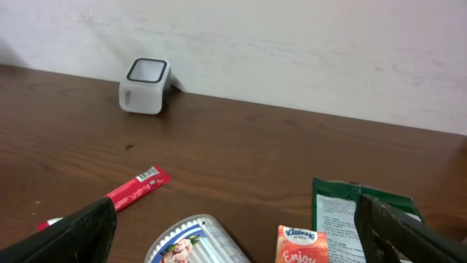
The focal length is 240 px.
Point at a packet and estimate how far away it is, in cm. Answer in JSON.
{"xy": [302, 244], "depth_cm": 23.8}
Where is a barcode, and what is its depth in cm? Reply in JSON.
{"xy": [151, 172], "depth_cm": 33.8}
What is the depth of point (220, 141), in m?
0.45
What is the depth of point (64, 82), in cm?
59.4
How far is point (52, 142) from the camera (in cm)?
38.7
